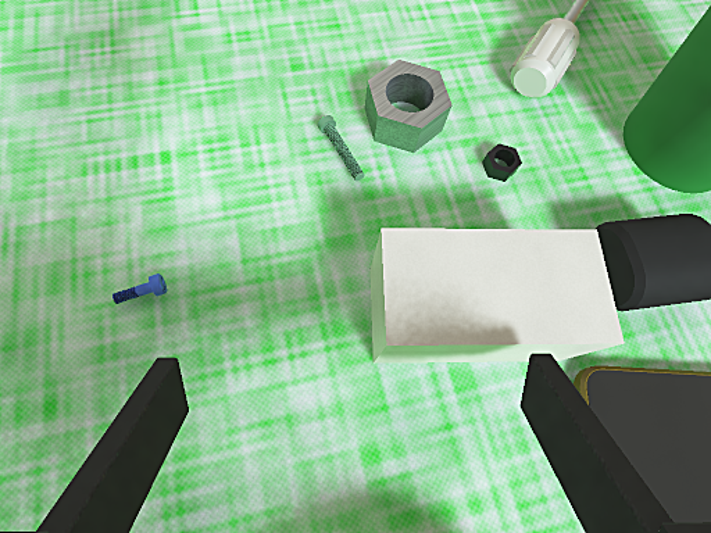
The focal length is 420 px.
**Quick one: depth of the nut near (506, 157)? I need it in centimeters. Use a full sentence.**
From the lens, the nut near (506, 157) is about 22.1 cm away.

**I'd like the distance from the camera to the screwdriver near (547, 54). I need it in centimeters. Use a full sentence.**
Relative to the camera, the screwdriver near (547, 54) sits at a depth of 21.9 cm.

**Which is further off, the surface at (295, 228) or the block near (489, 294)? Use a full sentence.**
Comparing the surface at (295, 228) with the block near (489, 294), the object at greater depth is the surface at (295, 228).

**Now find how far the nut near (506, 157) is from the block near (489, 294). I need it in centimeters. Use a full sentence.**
The 3D distance between the block near (489, 294) and the nut near (506, 157) comes to 10.4 cm.

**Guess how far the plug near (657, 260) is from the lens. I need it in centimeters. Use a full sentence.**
The plug near (657, 260) is at a depth of 17.3 cm.

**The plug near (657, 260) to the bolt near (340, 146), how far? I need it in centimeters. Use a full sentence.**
The plug near (657, 260) and the bolt near (340, 146) sit about 15.0 cm from each other.

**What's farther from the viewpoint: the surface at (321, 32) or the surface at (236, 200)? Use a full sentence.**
Of the surface at (321, 32) and the surface at (236, 200), the one farther from the camera is the surface at (321, 32).

